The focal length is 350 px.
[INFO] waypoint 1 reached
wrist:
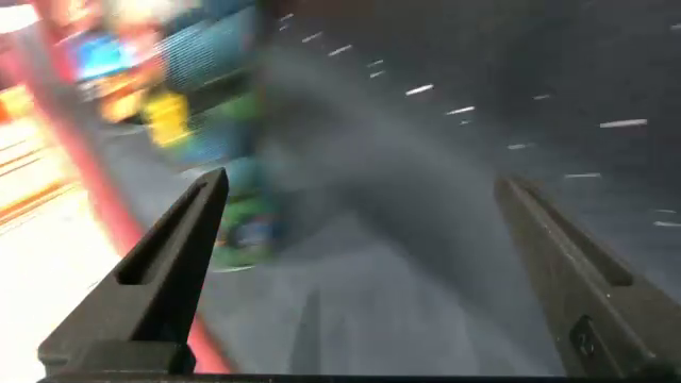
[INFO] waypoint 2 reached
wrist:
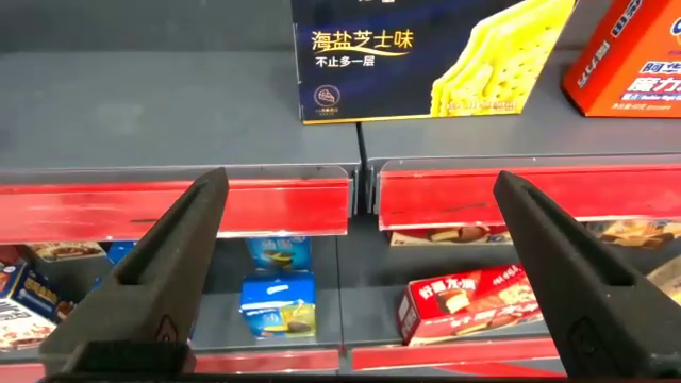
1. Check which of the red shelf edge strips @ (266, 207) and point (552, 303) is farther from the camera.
the red shelf edge strips @ (266, 207)
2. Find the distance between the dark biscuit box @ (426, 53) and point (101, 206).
0.222 meters
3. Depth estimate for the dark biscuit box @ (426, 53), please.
0.210 meters
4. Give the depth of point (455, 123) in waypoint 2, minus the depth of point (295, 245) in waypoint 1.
-0.041 meters
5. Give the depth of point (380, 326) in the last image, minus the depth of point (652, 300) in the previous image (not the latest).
0.483 meters
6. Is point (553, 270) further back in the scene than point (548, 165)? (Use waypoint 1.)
nope
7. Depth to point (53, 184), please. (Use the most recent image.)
0.213 meters
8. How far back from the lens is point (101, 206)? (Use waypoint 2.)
0.217 meters
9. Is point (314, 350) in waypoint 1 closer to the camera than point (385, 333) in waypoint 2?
yep
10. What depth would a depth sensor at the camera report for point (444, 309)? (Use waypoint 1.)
0.257 meters
